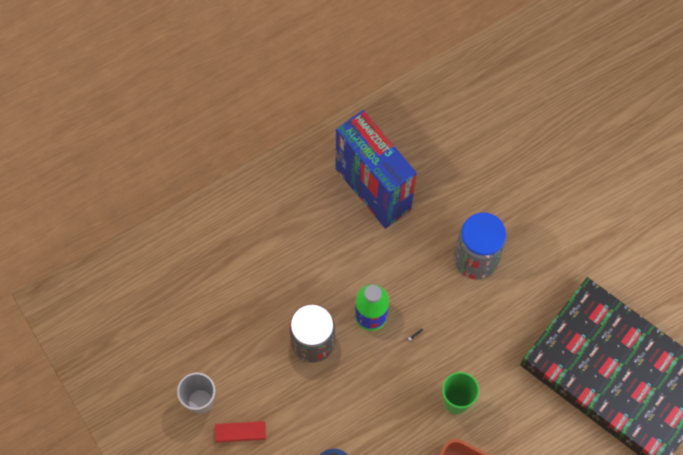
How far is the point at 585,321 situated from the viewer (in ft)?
8.533

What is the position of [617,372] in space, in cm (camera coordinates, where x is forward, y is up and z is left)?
(256.9, -26.4, -50.4)

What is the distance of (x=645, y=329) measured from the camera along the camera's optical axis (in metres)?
2.596

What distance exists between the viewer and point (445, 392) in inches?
100.42

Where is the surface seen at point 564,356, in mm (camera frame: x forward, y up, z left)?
(2578, -236, -408)

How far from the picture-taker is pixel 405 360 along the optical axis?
2.630 m

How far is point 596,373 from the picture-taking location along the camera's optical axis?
2.567 m

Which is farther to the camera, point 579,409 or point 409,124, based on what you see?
point 409,124

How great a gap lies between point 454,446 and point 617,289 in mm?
437

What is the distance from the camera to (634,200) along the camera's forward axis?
8.996ft

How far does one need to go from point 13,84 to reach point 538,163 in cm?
164.8

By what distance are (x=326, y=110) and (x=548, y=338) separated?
4.436 feet

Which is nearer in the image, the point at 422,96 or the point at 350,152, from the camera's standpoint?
the point at 350,152

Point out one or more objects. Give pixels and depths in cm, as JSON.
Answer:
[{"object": "bottle", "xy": [371, 307], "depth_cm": 254.1}, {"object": "jar", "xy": [479, 245], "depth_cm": 254.9}]

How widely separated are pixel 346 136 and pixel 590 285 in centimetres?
53.5

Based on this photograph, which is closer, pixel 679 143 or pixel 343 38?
pixel 679 143

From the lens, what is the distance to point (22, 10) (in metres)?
3.863

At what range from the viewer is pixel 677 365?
257.4 cm
